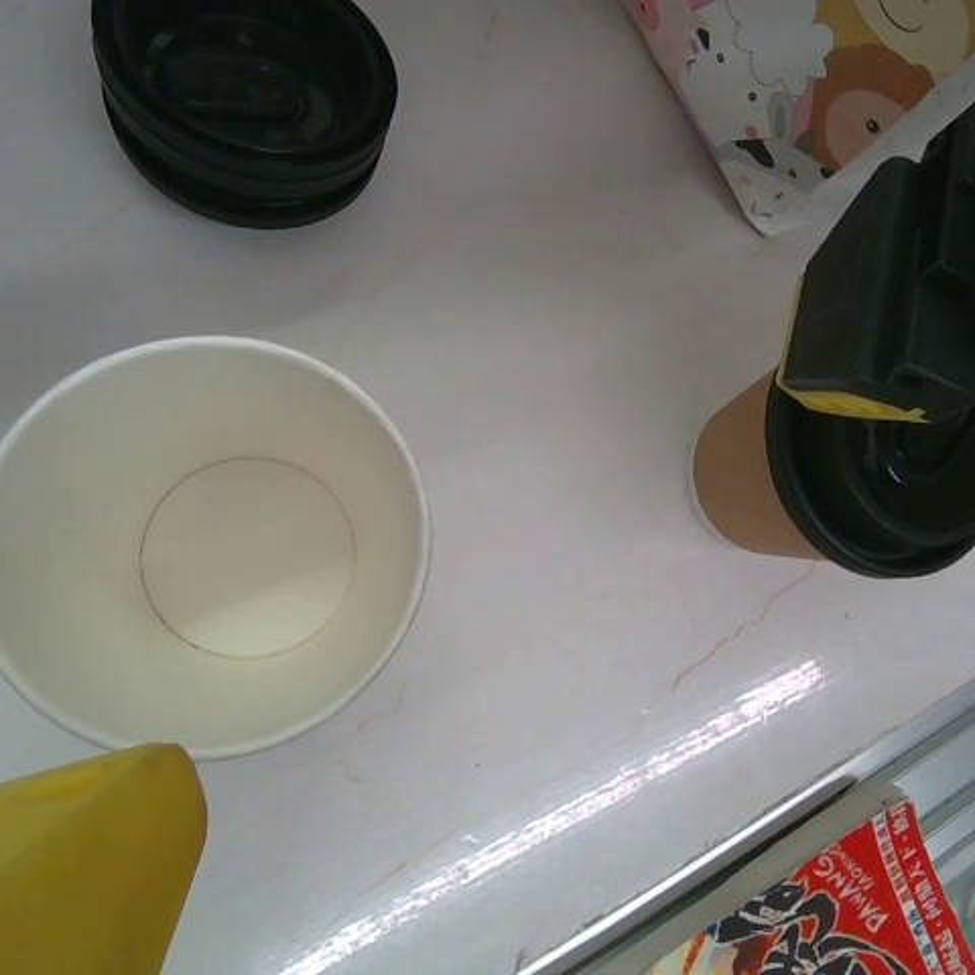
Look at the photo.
Which side of the open cup at column 200, row 547, left or right, should a spoon go if it must sit between the open cup at column 200, row 547 and the magazine at column 852, row 923 in the picture? right
Which side of the magazine at column 852, row 923, left or right from the camera's view, is nearer to the open cup at column 200, row 547 for a hand to reach in? left
A horizontal line sweeps up the photo from the bottom edge. Which of the open cup at column 200, row 547 or the magazine at column 852, row 923 does it touch first? the magazine
After rotating the image 180 degrees, would the open cup at column 200, row 547 be shown lower than the magazine at column 852, row 923? yes
